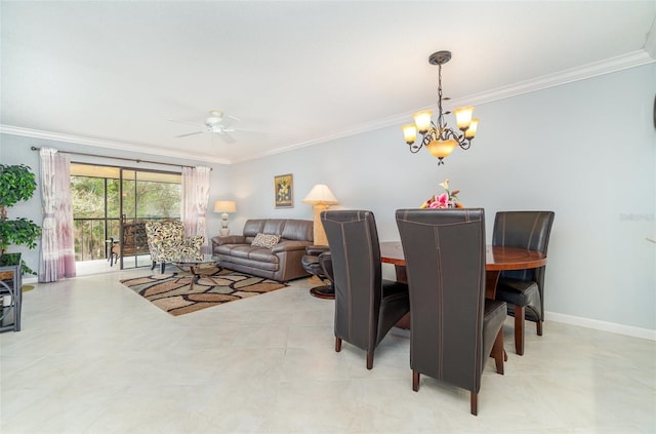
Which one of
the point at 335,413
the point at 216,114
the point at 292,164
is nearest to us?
the point at 335,413

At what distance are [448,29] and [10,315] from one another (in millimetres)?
4714

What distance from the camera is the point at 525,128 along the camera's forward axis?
2.84 m

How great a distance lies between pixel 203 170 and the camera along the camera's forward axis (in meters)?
6.11

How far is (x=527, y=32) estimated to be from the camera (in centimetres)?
202

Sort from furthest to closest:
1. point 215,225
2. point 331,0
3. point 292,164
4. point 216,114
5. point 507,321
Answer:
point 215,225
point 292,164
point 216,114
point 507,321
point 331,0

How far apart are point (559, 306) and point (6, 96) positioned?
6.13 metres

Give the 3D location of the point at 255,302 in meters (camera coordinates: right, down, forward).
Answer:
(-0.85, 1.00, 3.30)

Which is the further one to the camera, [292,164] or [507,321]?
[292,164]

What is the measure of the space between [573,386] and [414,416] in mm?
1038

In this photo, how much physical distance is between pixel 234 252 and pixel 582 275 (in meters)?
4.61

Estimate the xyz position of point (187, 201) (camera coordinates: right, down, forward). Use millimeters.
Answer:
(-2955, -322, 5871)

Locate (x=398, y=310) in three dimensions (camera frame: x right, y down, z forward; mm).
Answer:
(492, 654, 1964)

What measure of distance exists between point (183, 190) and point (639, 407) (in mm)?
6583

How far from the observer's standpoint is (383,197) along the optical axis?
3.96m

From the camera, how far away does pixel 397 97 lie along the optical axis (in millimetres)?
3189

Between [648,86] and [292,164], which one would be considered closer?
[648,86]

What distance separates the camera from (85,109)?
344 centimetres

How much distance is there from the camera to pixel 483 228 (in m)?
1.27

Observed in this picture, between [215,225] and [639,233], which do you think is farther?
[215,225]

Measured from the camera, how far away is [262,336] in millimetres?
2375

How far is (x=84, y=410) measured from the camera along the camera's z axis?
1.48 m

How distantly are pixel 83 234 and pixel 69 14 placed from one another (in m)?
5.55
